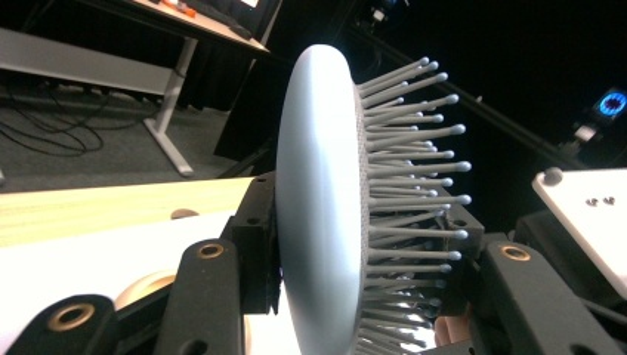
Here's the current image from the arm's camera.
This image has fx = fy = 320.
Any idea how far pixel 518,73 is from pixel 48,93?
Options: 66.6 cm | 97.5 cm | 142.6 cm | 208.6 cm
208.6 cm
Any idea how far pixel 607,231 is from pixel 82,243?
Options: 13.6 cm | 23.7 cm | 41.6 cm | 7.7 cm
41.6 cm
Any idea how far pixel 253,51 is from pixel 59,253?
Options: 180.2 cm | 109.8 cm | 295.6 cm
109.8 cm
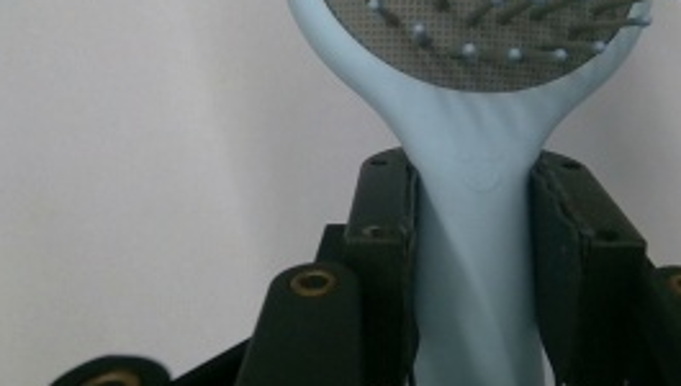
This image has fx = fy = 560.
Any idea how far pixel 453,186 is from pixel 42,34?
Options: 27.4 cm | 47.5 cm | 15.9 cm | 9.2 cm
15.9 cm
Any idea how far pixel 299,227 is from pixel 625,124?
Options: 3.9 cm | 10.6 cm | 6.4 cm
10.6 cm
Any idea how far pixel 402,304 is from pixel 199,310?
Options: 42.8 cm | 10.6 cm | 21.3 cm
10.6 cm
